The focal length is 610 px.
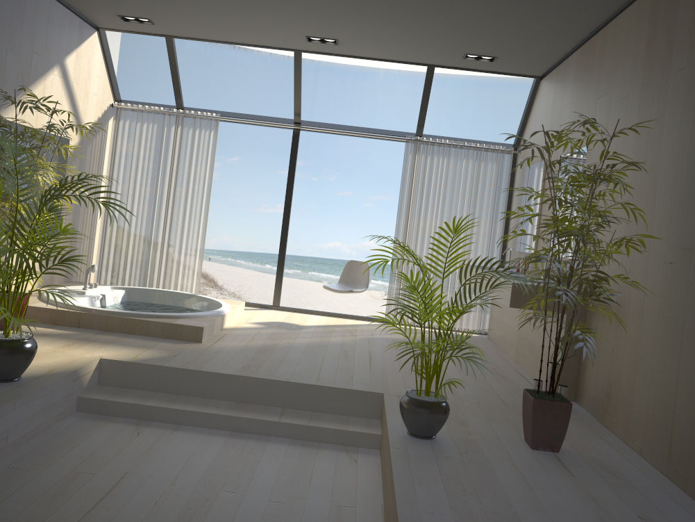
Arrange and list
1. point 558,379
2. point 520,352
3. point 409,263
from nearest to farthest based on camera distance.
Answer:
point 558,379 < point 520,352 < point 409,263

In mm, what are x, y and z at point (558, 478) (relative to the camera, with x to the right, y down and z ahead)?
(961, 987, 2855)

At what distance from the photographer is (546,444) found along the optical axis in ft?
10.5

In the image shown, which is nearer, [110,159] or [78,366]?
[78,366]

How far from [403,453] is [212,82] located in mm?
14962

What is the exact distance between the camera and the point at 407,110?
16895 millimetres

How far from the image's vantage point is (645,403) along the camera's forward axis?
131 inches

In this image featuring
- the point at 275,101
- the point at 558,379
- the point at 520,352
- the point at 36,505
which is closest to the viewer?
the point at 36,505

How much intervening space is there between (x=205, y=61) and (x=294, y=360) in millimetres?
13424

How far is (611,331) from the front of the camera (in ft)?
12.6

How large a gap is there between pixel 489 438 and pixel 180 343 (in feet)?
8.15

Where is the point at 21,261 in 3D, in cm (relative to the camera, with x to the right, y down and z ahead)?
(-158, 0, 300)

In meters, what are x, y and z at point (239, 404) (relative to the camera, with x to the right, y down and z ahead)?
(-0.68, 0.90, 3.95)

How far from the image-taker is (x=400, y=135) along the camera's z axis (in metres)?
6.82

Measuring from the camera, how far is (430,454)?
2973mm

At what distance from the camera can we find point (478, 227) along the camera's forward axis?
22.2 feet

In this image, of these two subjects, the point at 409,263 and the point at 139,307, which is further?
the point at 409,263

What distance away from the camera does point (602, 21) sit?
4.46 meters

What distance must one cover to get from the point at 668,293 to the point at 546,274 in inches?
31.6

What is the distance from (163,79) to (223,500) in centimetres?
1463

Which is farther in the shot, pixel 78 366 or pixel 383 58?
pixel 383 58

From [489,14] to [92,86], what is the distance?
4089mm

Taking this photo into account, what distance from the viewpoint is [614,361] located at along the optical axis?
3.75 m
